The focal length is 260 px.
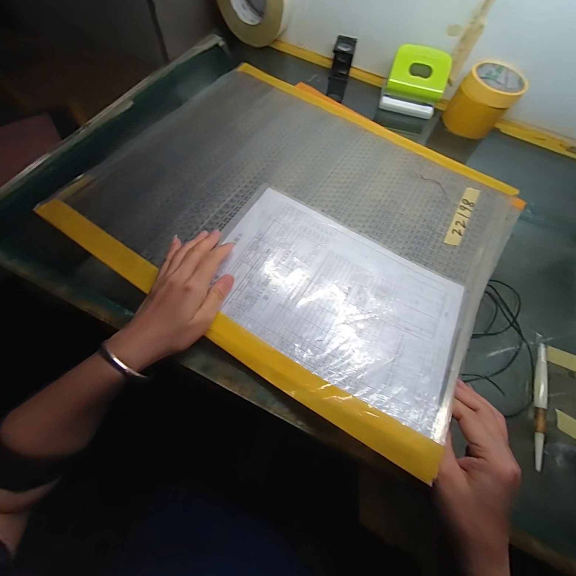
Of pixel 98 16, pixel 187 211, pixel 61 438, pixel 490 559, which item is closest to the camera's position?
pixel 490 559

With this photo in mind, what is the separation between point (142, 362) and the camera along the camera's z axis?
9.70 inches

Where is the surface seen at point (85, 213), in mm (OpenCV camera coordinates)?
(-264, -98, 344)

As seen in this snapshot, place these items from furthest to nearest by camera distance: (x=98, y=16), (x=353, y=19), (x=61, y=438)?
(x=98, y=16) → (x=353, y=19) → (x=61, y=438)

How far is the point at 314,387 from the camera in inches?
10.58

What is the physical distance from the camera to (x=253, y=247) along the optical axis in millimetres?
341

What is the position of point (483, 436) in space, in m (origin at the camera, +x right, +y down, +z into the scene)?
(0.166, 0.126, 0.223)

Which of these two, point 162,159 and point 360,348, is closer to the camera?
point 360,348

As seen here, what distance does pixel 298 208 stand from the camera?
0.371 meters

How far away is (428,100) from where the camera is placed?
18.96 inches

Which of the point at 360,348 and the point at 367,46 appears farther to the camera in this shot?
the point at 367,46

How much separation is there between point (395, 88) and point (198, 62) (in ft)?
1.522

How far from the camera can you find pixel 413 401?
0.252m

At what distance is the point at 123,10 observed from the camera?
960mm

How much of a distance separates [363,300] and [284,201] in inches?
6.99

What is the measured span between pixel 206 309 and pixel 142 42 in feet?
4.406

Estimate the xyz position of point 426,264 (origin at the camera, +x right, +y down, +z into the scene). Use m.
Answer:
(0.185, -0.032, 0.353)

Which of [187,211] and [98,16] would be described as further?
[98,16]

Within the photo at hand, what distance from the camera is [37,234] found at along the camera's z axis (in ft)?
1.321

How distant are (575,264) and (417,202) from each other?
598mm

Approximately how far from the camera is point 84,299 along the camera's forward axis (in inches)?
12.09

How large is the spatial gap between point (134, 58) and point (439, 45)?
1174 mm

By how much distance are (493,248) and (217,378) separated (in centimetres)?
40.5
